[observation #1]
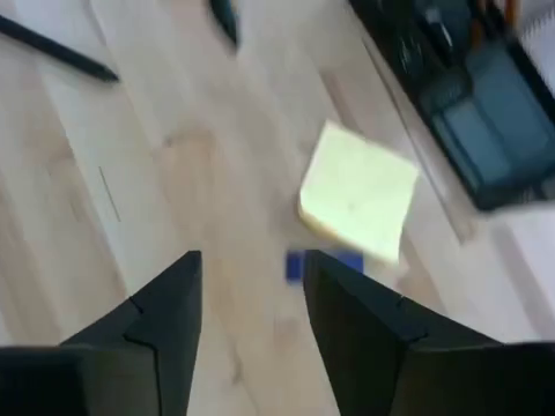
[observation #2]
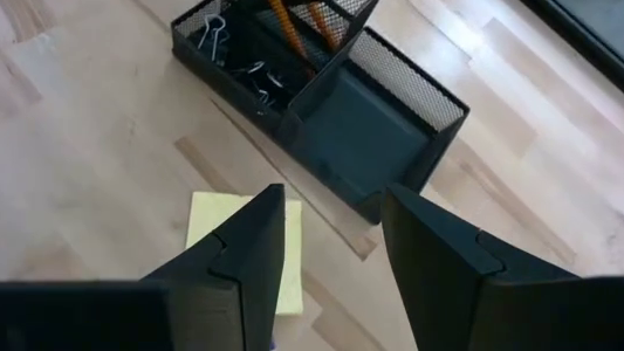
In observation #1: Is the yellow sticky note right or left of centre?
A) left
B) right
B)

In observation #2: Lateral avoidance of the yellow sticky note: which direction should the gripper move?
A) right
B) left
A)

